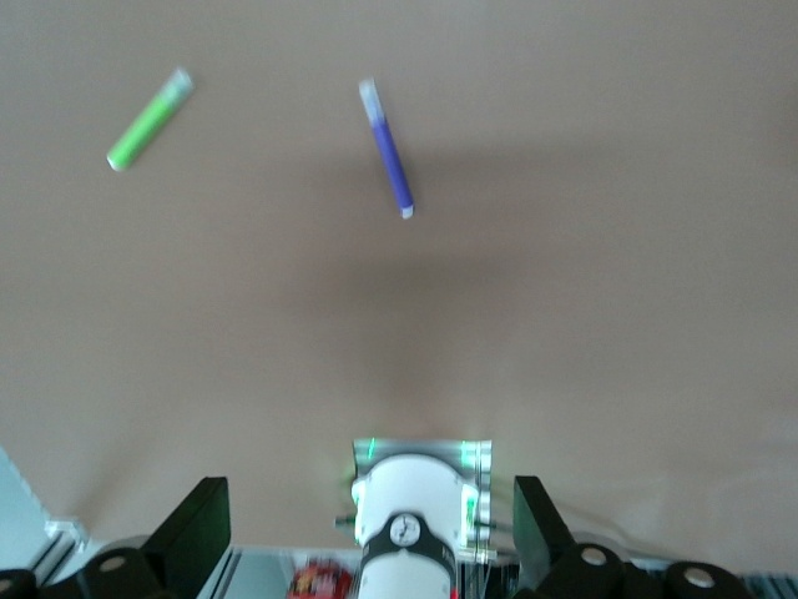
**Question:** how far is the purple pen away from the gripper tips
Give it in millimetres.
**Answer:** The fingertips are 381 millimetres from the purple pen.

